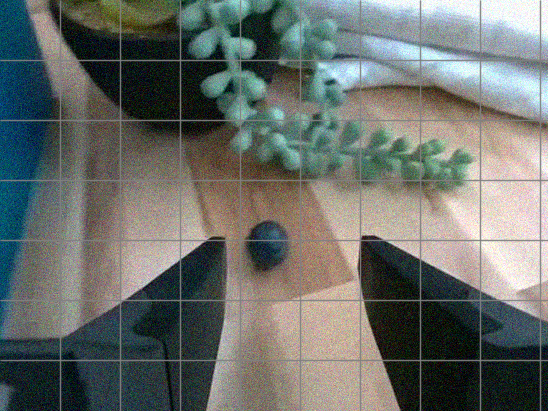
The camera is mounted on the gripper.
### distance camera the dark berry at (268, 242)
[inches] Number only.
5.3

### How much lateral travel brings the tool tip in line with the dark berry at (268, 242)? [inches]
left 0.3

